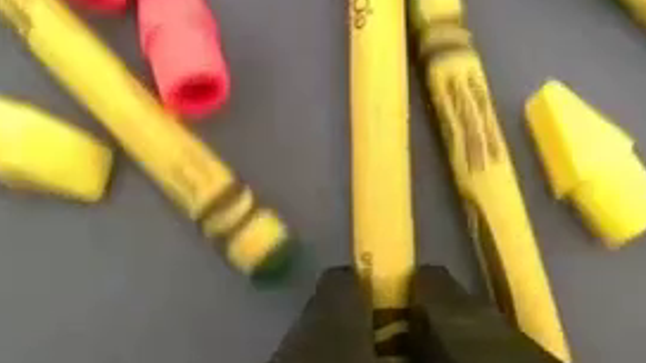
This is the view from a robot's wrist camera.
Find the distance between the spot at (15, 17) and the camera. 11.5 cm from the camera.
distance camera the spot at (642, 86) Maybe 12.3 cm.
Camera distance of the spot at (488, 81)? 12.2 cm or so.
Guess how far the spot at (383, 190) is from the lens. Close to 10.9 cm.
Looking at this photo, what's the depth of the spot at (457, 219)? It's 11.7 cm away.
